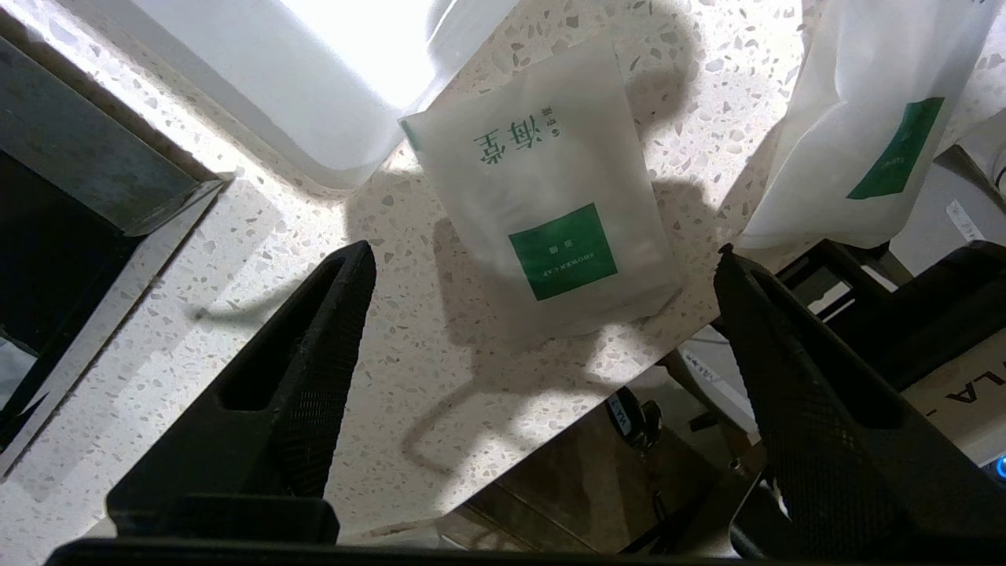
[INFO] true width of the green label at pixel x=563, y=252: 29 mm.
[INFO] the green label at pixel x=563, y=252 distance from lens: 169 mm.
